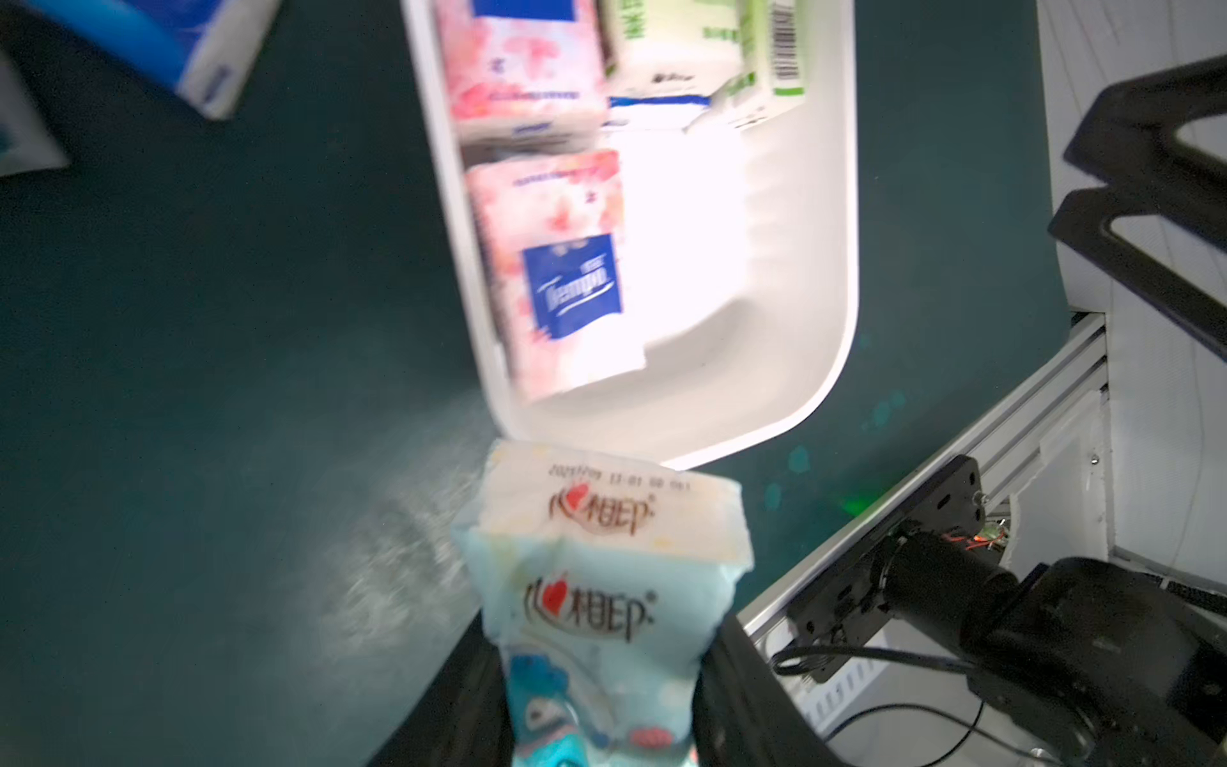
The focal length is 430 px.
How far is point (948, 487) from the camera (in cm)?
32.4
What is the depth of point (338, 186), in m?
0.166
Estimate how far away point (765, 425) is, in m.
0.183
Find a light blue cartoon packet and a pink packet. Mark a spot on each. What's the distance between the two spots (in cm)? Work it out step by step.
Light blue cartoon packet: at (602, 544), depth ~ 6.7 cm
Pink packet: at (547, 203), depth ~ 13.6 cm
Offset across the image ~ 7.8 cm
Depth offset = 13.6 - 6.7 = 6.9 cm
Straight-line distance = sqrt(offset across the image**2 + depth offset**2) = sqrt(7.8**2 + 6.9**2) = 10.4 cm
